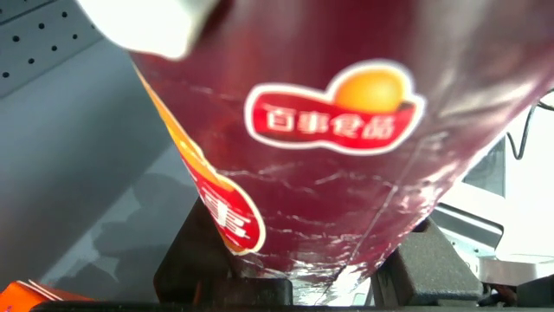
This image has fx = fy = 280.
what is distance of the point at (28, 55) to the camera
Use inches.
10.3 in.

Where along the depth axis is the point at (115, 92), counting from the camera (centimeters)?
29.1 cm.

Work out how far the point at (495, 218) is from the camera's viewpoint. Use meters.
0.432 m.

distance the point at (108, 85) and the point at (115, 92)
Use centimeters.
1.2 cm.

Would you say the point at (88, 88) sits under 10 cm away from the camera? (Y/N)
N.

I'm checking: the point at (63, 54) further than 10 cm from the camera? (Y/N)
Y.

